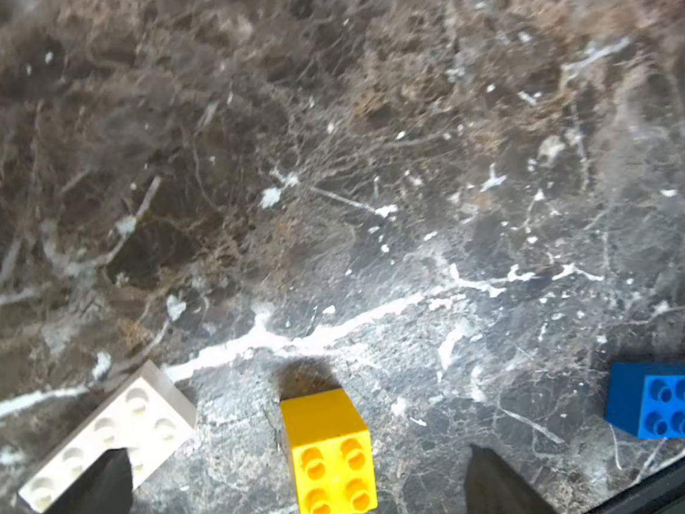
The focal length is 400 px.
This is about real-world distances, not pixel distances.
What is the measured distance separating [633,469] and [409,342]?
0.161 metres

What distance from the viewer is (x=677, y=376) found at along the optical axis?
0.230 m

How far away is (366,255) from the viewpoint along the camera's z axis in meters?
0.194

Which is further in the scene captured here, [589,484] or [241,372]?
[589,484]

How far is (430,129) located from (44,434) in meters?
0.219

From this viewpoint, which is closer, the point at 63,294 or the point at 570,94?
the point at 63,294

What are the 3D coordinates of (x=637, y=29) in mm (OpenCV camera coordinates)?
(151, -111, 223)

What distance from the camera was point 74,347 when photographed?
0.161 metres

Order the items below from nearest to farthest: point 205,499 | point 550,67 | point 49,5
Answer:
point 49,5 → point 205,499 → point 550,67

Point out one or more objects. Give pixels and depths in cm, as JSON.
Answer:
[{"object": "yellow brick", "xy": [328, 455], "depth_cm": 15.8}, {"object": "white brick", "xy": [127, 426], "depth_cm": 15.3}]

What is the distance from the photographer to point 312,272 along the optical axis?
0.616 ft

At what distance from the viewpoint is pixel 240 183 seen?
17.4 centimetres

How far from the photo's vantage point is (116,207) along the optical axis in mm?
161

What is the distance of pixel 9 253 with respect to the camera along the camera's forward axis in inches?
5.92

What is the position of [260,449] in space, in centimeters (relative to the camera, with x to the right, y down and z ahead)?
(-4.0, 8.7, 19.0)

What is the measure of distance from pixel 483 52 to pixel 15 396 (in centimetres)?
26.0

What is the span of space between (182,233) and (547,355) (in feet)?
0.651

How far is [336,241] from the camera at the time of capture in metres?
0.189
